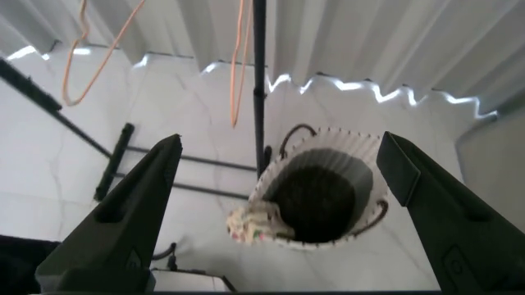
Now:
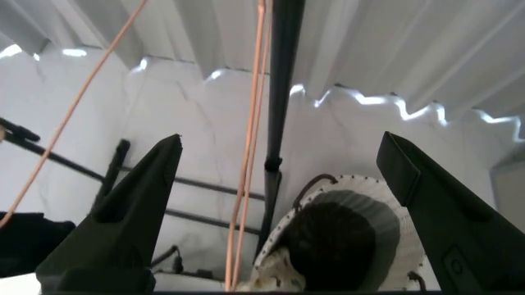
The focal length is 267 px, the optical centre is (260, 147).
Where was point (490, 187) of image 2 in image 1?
[456, 157]
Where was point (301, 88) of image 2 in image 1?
[287, 77]
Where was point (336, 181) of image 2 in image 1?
[315, 133]
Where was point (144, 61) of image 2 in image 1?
[146, 57]
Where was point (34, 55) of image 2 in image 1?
[45, 54]
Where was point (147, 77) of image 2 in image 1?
[148, 71]
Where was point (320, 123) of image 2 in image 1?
[305, 106]
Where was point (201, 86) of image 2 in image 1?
[197, 77]
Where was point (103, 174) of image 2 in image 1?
[111, 153]
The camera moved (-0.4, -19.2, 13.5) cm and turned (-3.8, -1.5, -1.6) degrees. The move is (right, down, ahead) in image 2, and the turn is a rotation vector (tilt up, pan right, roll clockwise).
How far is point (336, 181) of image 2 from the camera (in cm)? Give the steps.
Same point in image 1: (315, 133)
Lens distortion: small
Corrected for the turn = (315, 133) rotated by (3.8, 1.5, 1.6) degrees = (323, 117)
Disparity in y = 117 − 181 = -64 px
Pixels from centre = 117 − 147 = -30 px
Depth = (focal length × move down − pixels from centre × move ahead) / disparity = (267 × (-19.2) − (-30) × 13.5) / (-64) = (-5126.4 − (-405)) / (-64) = -4721.4 / (-64) = 73.8 cm
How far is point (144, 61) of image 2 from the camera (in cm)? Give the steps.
Same point in image 1: (146, 57)
Lens distortion: small
Corrected for the turn = (146, 57) rotated by (3.8, 1.5, 1.6) degrees = (154, 35)
Disparity in y = 35 − 61 = -26 px
Pixels from centre = 35 − 147 = -112 px
Depth = (focal length × move down − pixels from centre × move ahead) / disparity = (267 × (-19.2) − (-112) × 13.5) / (-26) = (-5126.4 − (-1512)) / (-26) = -3614.4 / (-26) = 139.0 cm
